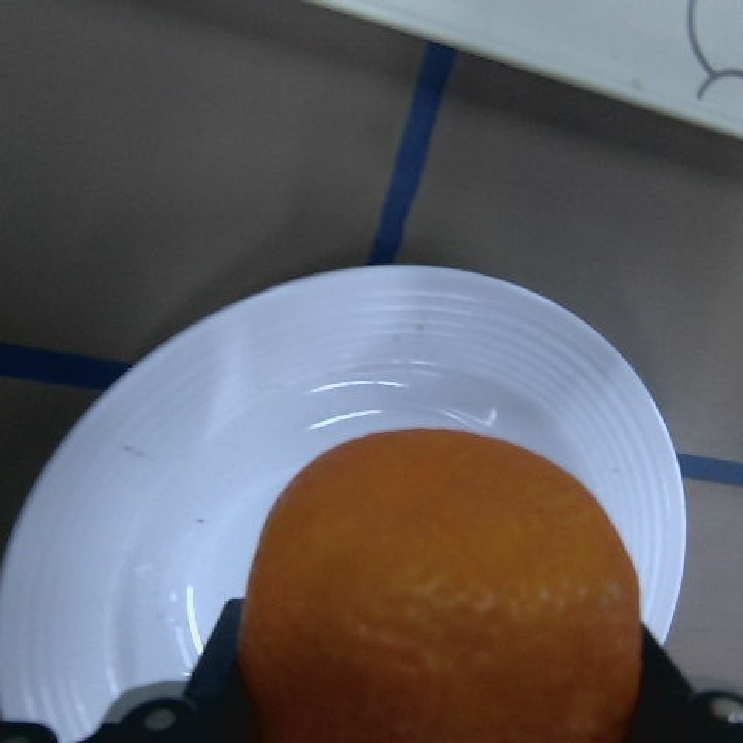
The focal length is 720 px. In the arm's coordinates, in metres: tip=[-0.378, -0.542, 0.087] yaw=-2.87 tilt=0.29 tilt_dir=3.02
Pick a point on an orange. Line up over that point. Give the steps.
Orange: pixel (443, 592)
Going straight down, the gripper lands at: (327, 483)
Error right in the picture ≈ -0.007 m, ignoring height (the point only appears right of the landing spot because of the viewpoint)
Error up in the picture ≈ 0.029 m, ignoring height (the point only appears below the landing spot because of the viewpoint)
Picture right, in the arm's axes = (cos(yaw), sin(yaw)) = (cos(-2.87), sin(-2.87)) = (-0.963, -0.268)
Picture up, in the arm's axes = (-sin(yaw), cos(yaw)) = (0.268, -0.963)
Move = error right × picture right + error up × picture up = -0.007 × (-0.963, -0.268) + 0.029 × (0.268, -0.963) = (0.015, -0.026) m
Target = tip + move = (-0.378, -0.542) + (0.015, -0.026) = (-0.363, -0.568) m
Distance to move = √(0.015² + (-0.026)²) = 0.030 m
Lined up before moving (within 0.02 m)? 0.030 ≥ 0.02, so no
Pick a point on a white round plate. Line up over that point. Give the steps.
White round plate: pixel (133, 542)
Going straight down, the gripper lands at: (327, 483)
Error right in the picture ≈ -0.063 m
Error up in the picture ≈ 0.000 m
Picture right, in the arm's axes = (cos(yaw), sin(yaw)) = (cos(-2.87), sin(-2.87)) = (-0.963, -0.268)
Picture up, in the arm's axes = (-sin(yaw), cos(yaw)) = (0.268, -0.963)
Move = error right × picture right + error up × picture up = -0.063 × (-0.963, -0.268) + 0.000 × (0.268, -0.963) = (0.061, 0.017) m
Target = tip + move = (-0.378, -0.542) + (0.061, 0.017) = (-0.317, -0.525) m
Distance to move = √(0.061² + 0.017²) = 0.063 m
Lined up before moving (within 0.02 m)? 0.063 ≥ 0.02, so no
